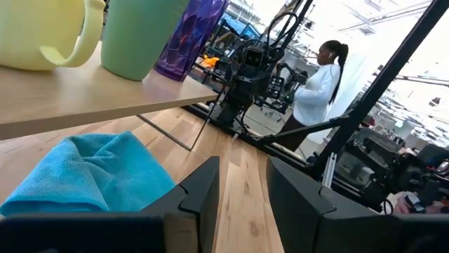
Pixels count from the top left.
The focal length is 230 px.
**To get the tool pointing straight at the yellow mug, which way do I go and by how much?**
I'd say 14.1 cm left and 7.1 cm up.

**Measured only along the gripper's pointing direction, how far away from the fingertips is the yellow mug?**
It's 7.7 cm.

**The purple tumbler: still ahead of the fingertips after they advance 20 cm in the direction they face? Reply YES or NO.**
YES.

**How far do the fingertips need to slide left or right to match up with the purple tumbler?**
Estimate: 4.8 cm left.

**Compute the up-down displacement of the purple tumbler from the gripper's pointing axis in the tool frame.**
The purple tumbler is 10.6 cm up.

